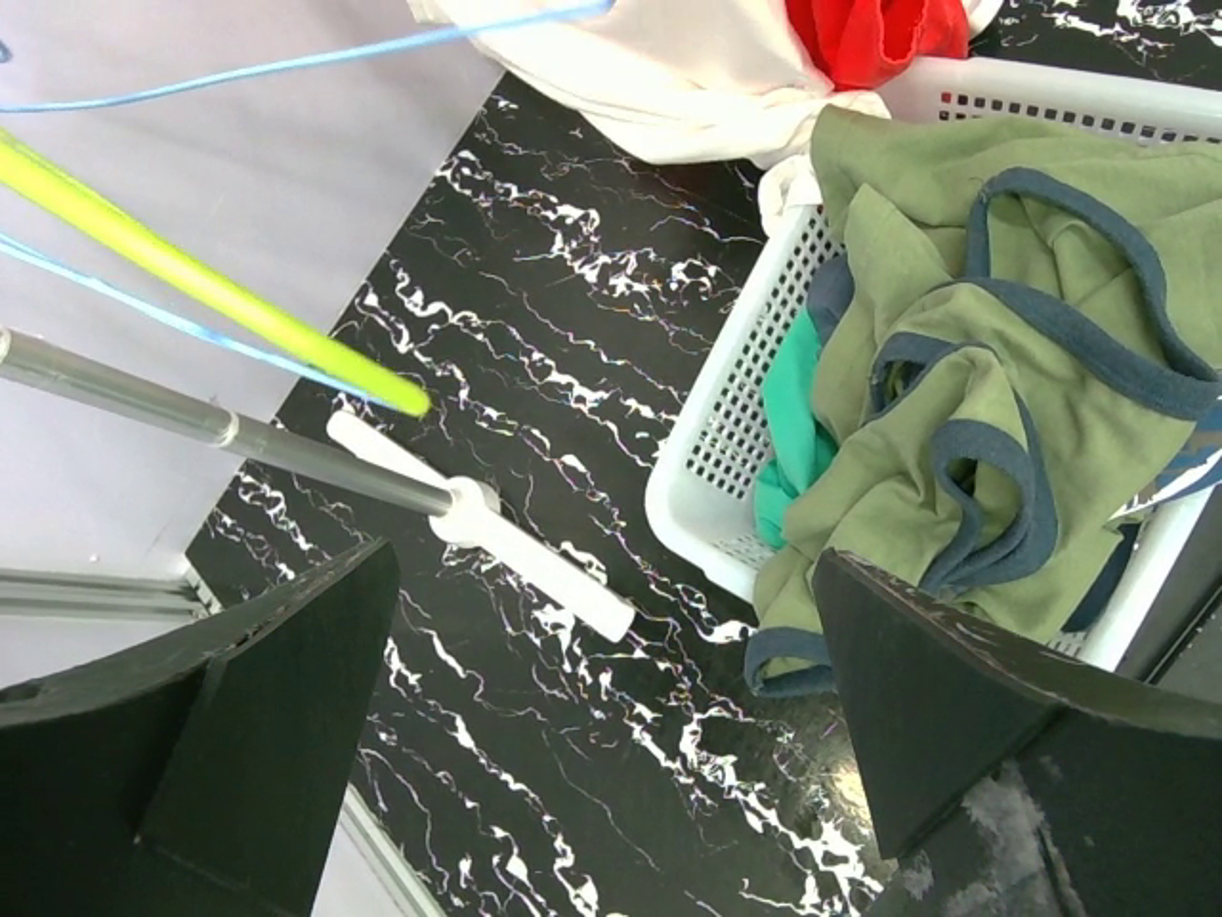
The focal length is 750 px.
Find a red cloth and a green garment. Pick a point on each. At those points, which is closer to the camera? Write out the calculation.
Red cloth: pixel (863, 42), depth ≈ 41.4 cm
Green garment: pixel (995, 409), depth ≈ 30.6 cm
Compare the depths: 30.6 < 41.4
Closer: green garment
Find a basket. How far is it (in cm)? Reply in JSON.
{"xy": [697, 495], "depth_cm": 49.2}
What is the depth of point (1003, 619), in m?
0.367
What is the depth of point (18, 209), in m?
0.533
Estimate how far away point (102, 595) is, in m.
0.734
